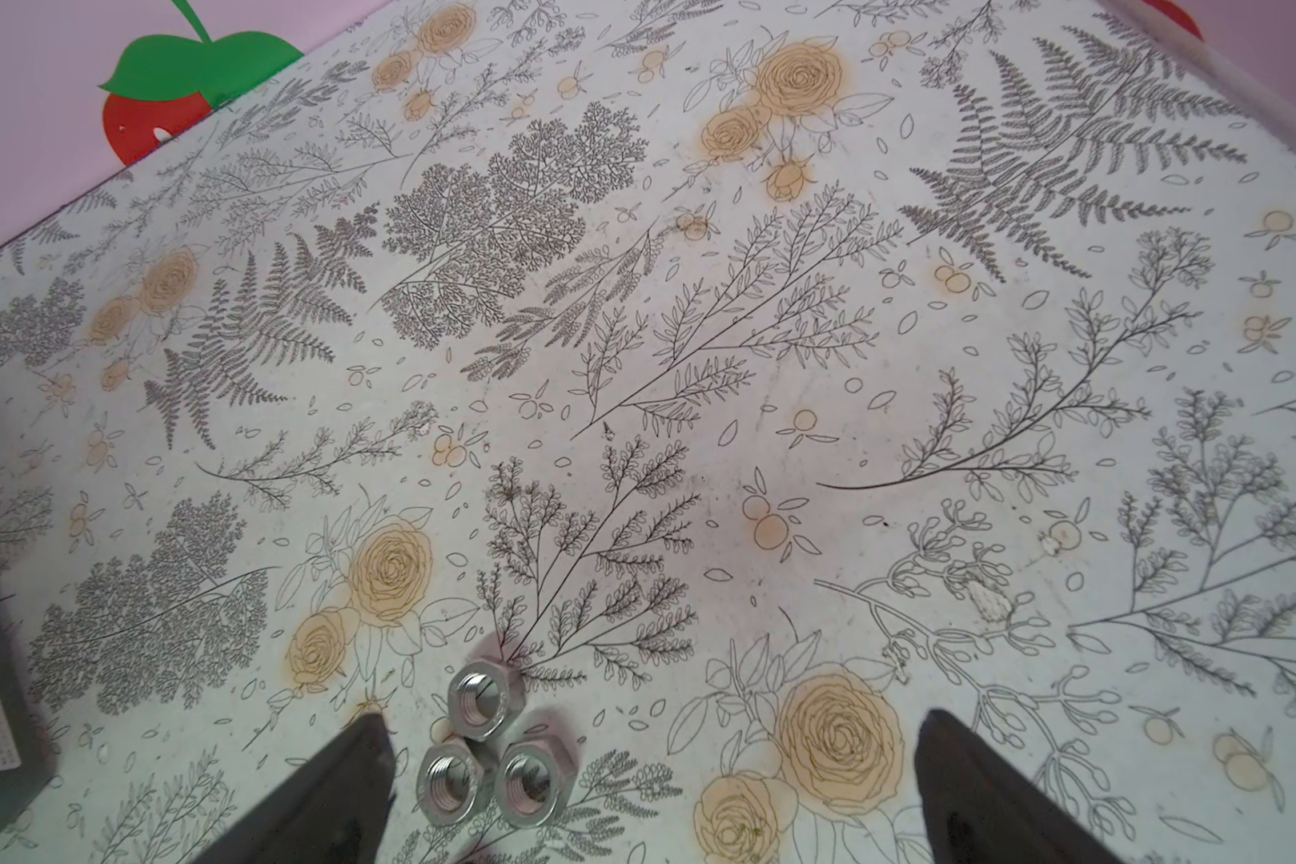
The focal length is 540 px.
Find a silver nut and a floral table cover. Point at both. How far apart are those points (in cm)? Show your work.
Silver nut: pixel (538, 773), depth: about 18.8 cm
Floral table cover: pixel (784, 352), depth: about 22.0 cm
Difference in the image plane: about 17.0 cm
Depth difference = 22.0 - 18.8 = 3.2 cm
Straight-line distance = sqrt(difference in the image plane^2 + depth difference^2) = sqrt(17.0^2 + 3.2^2) = 17.3 cm
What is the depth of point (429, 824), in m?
0.185
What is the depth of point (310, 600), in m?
0.234
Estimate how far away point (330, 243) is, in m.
0.298
